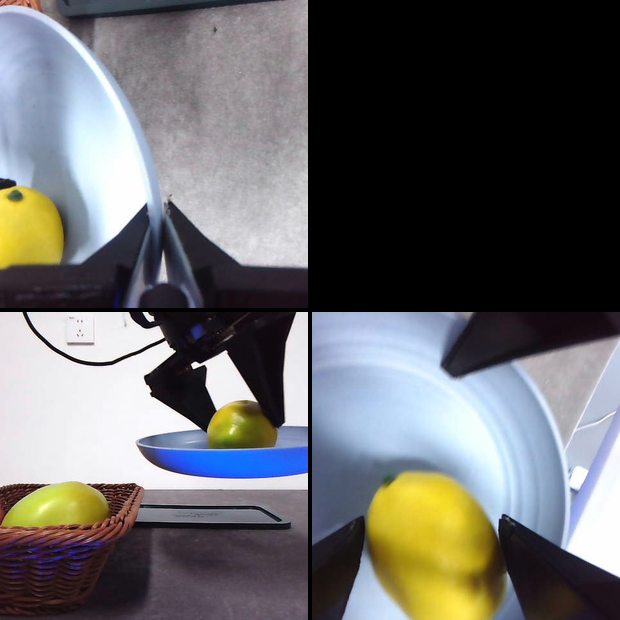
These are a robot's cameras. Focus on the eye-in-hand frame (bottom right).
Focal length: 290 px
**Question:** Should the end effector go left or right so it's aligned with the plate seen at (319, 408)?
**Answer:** Left

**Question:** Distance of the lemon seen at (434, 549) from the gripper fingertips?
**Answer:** Roughly 2.3 centimeters

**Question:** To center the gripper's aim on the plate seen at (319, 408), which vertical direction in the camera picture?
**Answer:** Up

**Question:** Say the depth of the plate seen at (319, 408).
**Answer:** Roughly 16.9 centimeters

